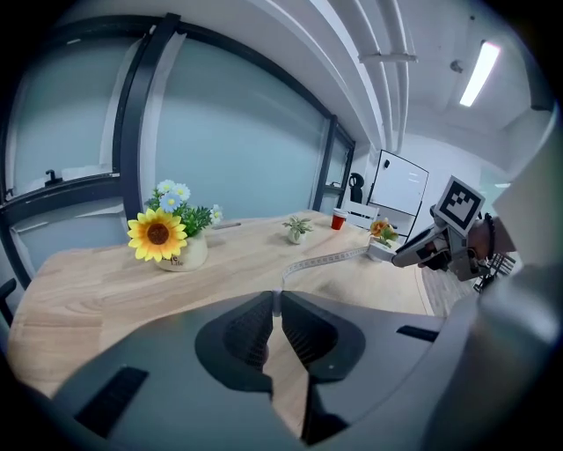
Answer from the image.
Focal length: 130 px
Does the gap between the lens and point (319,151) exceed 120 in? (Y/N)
N

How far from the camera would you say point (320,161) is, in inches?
56.7 in

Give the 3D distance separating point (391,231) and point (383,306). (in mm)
251 mm

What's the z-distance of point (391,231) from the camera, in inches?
14.0 in

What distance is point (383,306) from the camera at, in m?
0.224 m

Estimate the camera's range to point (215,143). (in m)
0.652 m

